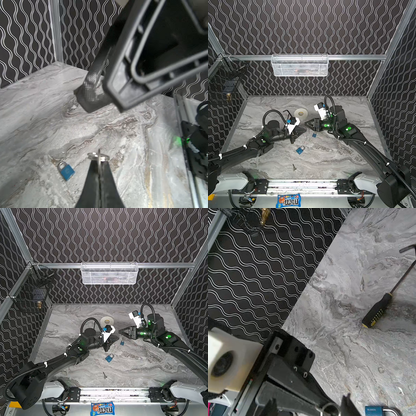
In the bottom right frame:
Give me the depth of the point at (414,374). 11 inches.
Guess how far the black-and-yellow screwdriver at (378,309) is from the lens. 15 inches.
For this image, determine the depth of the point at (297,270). 29 inches.
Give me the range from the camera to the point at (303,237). 28 inches.
